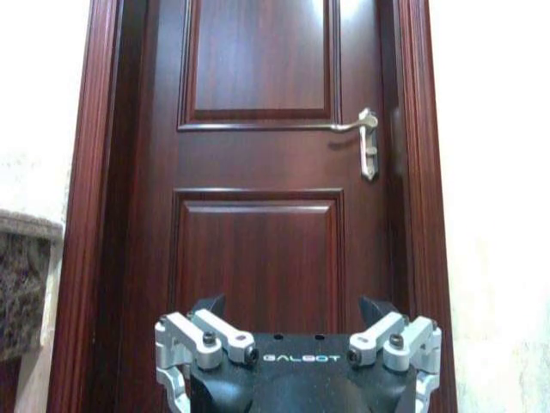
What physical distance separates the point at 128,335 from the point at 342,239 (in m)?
0.573

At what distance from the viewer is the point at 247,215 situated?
0.739m

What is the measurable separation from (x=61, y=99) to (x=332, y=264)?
75.8cm

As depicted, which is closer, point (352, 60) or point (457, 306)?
point (457, 306)

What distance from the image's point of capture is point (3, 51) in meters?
0.733

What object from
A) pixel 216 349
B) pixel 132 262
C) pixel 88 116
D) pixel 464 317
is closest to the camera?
pixel 216 349

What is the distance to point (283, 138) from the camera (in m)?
0.761

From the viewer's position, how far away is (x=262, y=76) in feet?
2.589

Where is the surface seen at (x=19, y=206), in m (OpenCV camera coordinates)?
(-0.611, -0.005, 0.649)

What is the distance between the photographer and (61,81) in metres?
0.714

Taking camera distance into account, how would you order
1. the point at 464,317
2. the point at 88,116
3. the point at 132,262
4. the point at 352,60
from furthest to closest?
the point at 352,60, the point at 132,262, the point at 88,116, the point at 464,317

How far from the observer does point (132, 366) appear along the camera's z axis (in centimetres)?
69.3

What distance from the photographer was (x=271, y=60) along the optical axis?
0.794m

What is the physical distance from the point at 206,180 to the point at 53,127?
386 millimetres

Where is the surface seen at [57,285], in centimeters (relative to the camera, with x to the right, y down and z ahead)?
(-49.8, 12.7, 61.8)

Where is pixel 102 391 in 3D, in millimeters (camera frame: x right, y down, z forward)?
(-407, 312, 635)

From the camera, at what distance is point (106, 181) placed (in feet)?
2.151

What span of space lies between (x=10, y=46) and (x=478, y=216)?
1.199 meters

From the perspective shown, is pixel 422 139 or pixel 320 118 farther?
pixel 320 118

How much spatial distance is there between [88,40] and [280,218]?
1.911ft

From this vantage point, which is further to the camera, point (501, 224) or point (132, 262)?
point (132, 262)

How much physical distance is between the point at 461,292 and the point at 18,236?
902 millimetres

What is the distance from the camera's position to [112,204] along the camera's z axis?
0.670 metres
